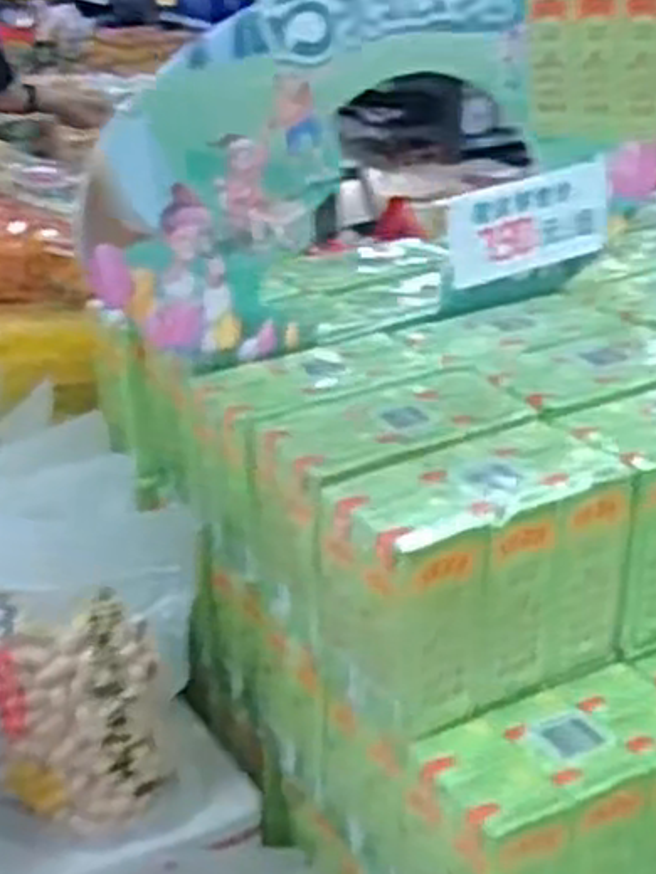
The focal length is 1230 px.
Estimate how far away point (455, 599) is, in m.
0.632
